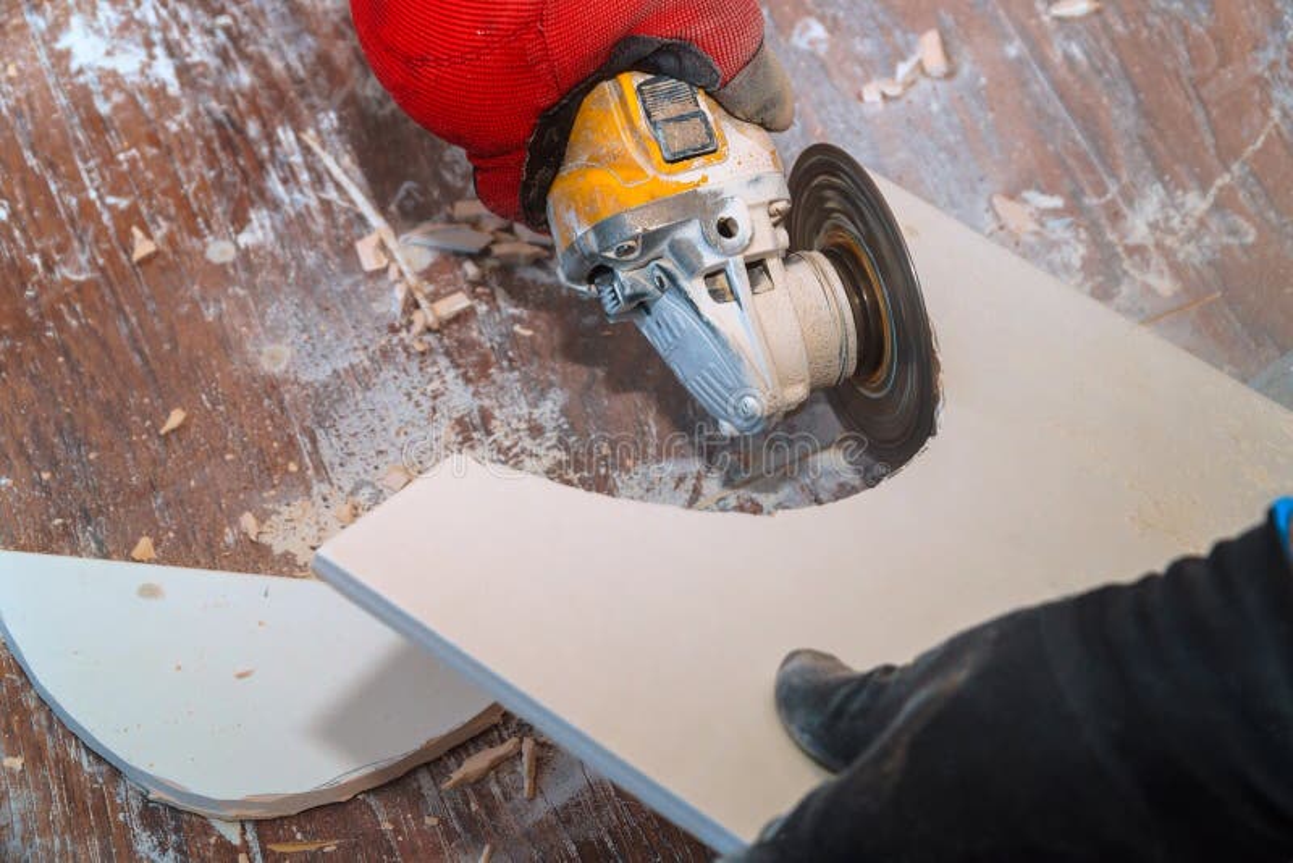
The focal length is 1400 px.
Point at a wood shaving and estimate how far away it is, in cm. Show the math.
Location: (377, 225)
Edge pixels: (309, 133), (429, 312)
Size in the image = sqrt((429 - 309)^2 + (312 - 133)^2) = 216 px
Real size ≈ 9.2 cm
Distance from the camera = focal length * real size / size in the image = 1400 * 9.2 / 216 = 59.6 cm
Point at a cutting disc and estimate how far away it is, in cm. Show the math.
Location: (875, 303)
Edge pixels: (826, 144), (910, 458)
Size in the image = sqrt((910 - 826)^2 + (458 - 144)^2) = 325 px
Real size ≈ 12.1 cm
Distance from the camera = focal length * real size / size in the image = 1400 * 12.1 / 325 = 52.1 cm
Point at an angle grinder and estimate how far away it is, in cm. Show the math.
Location: (745, 264)
Edge pixels: (574, 125), (933, 419)
Size in the image = sqrt((933 - 574)^2 + (419 - 125)^2) = 464 px
Real size ≈ 16.6 cm
Distance from the camera = focal length * real size / size in the image = 1400 * 16.6 / 464 = 50.1 cm
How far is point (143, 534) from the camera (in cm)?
55.6
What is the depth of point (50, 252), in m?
0.588
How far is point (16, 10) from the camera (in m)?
0.612
